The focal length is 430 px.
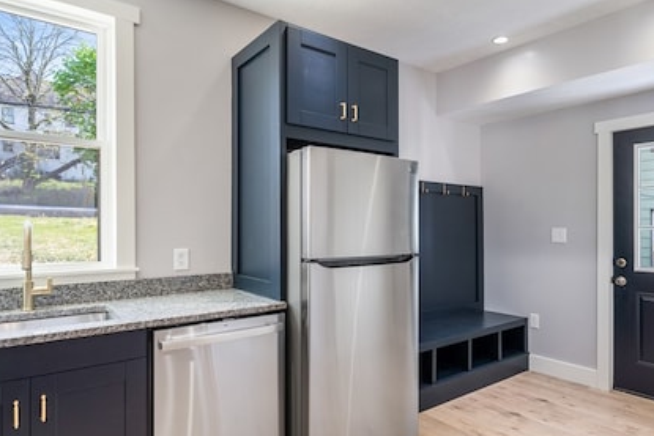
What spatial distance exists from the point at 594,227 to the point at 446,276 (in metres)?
1.33

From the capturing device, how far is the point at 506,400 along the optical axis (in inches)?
122

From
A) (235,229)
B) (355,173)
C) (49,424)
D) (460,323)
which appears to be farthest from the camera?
(460,323)

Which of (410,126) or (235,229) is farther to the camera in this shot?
(410,126)

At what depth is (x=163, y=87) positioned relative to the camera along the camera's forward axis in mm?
2648

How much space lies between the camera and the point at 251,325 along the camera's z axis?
2.16m

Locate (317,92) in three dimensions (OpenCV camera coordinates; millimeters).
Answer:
(-36, -705, 2450)

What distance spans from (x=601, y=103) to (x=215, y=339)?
3383 millimetres

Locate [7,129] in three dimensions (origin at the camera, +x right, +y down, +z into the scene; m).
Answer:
(-1.55, -0.43, 2.32)

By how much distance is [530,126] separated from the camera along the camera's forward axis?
3.82 meters

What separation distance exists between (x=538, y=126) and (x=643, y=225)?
1.25m

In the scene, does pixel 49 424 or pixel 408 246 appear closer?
pixel 49 424

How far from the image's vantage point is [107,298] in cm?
241

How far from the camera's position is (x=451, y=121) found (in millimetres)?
4054

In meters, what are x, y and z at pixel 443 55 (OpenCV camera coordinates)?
(1.00, -1.36, 3.54)

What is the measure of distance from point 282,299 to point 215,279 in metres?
0.64

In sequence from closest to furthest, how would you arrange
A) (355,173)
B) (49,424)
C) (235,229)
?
(49,424) → (355,173) → (235,229)

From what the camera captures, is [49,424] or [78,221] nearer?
[49,424]

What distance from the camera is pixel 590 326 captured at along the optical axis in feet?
10.9

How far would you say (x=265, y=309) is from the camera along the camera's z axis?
7.23 ft

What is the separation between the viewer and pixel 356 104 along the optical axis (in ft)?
8.57

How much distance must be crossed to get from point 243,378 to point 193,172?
4.20 ft

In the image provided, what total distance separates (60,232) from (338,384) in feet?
5.48
